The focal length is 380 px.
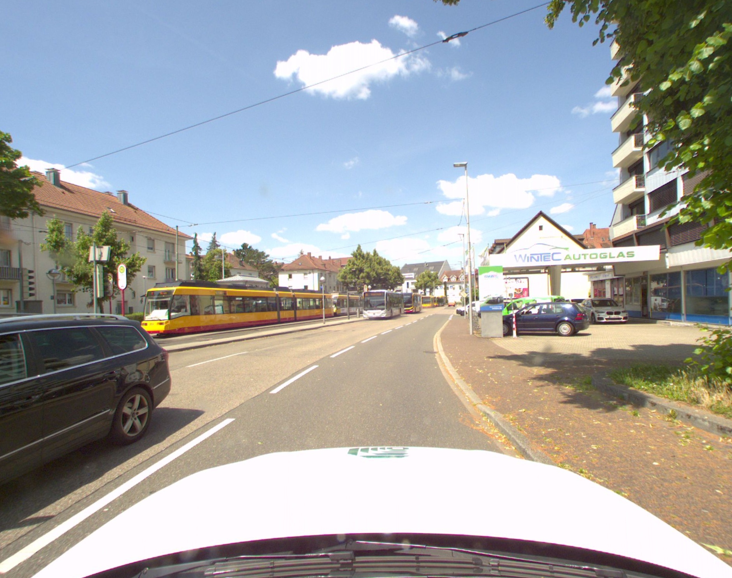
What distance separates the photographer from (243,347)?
14.3m

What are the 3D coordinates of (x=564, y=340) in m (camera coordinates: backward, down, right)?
(-13.67, 1.89, 7.36)

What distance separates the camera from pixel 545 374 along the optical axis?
7547 millimetres

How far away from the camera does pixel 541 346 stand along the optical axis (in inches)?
485

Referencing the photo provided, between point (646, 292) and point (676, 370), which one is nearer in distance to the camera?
point (676, 370)

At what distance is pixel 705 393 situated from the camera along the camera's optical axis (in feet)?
14.7

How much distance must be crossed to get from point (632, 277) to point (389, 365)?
82.8ft

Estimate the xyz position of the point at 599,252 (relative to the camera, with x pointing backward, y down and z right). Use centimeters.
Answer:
(-2110, -201, 1322)

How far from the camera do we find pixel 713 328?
4.60 metres

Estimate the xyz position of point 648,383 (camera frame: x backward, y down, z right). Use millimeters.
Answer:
(-5380, 1376, 4144)

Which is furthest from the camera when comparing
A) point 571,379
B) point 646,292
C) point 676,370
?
point 646,292

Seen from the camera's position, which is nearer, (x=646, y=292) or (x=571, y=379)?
(x=571, y=379)

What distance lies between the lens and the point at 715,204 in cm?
424

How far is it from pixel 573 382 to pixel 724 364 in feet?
7.14

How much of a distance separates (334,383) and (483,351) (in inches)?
244

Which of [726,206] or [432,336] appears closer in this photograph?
[726,206]

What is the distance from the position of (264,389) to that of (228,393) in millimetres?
628

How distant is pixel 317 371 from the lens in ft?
29.2

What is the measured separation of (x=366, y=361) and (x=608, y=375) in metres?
5.86

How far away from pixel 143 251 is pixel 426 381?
42.0m

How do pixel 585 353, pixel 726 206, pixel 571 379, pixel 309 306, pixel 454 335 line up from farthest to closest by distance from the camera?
pixel 309 306 > pixel 454 335 > pixel 585 353 > pixel 571 379 > pixel 726 206

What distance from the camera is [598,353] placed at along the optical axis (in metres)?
10.3

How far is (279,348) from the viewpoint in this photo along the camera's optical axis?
1393cm
